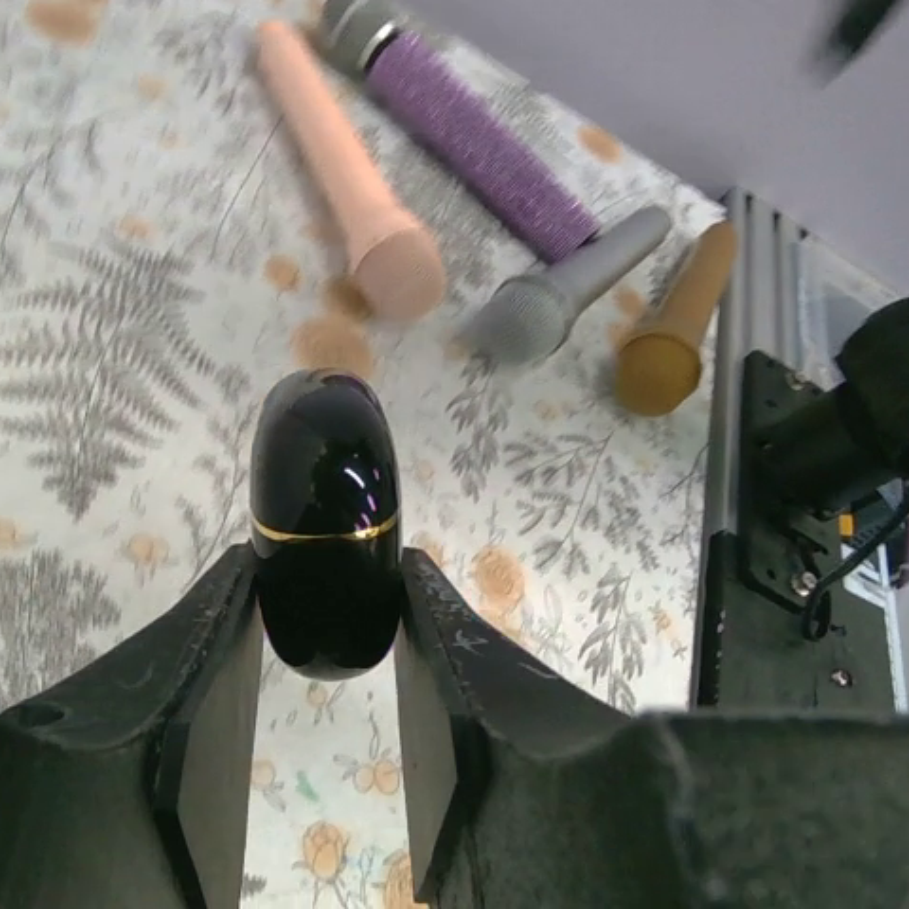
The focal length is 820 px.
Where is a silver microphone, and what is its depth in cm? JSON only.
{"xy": [565, 302], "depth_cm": 44.8}
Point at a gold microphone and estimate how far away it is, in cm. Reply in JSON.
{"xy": [678, 332], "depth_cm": 48.0}
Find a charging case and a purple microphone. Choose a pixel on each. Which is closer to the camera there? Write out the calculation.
Charging case: pixel (328, 499), depth: about 11.3 cm
Purple microphone: pixel (470, 124), depth: about 53.0 cm
Comparison: 11.3 < 53.0
Answer: charging case
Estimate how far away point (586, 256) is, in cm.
50.1
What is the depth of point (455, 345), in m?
0.466
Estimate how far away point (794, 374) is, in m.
0.567
